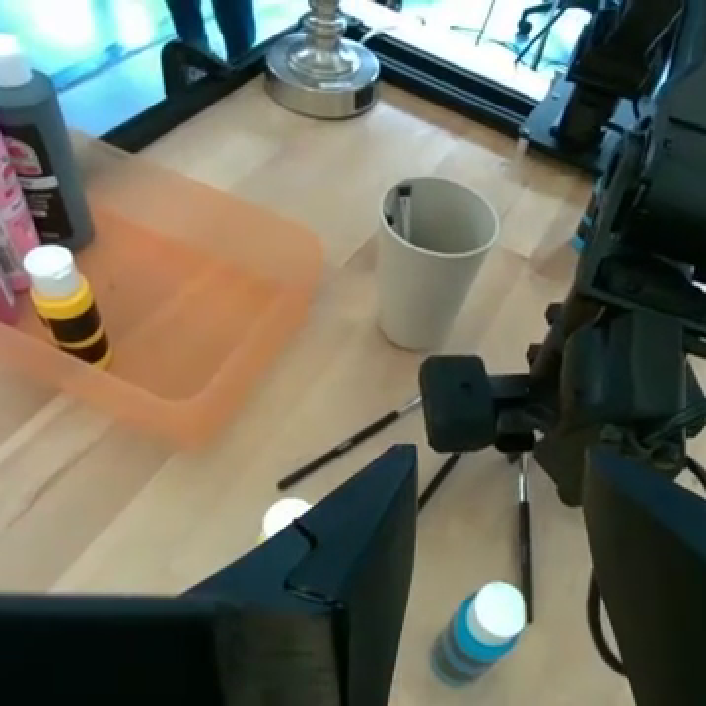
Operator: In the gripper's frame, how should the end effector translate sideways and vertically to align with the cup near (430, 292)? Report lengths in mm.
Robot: left: 18, down: 56
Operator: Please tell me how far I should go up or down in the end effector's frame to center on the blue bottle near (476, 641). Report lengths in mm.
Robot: down: 185
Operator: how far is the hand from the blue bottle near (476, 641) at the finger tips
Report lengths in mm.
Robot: 241
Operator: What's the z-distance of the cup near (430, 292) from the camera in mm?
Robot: 462
